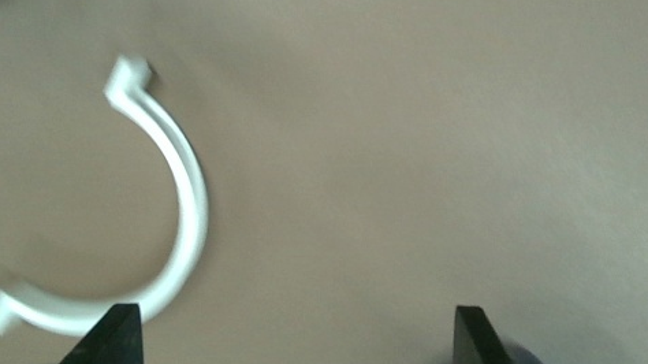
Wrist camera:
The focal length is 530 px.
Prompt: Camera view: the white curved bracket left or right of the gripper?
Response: left

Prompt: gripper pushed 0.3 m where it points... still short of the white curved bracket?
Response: no

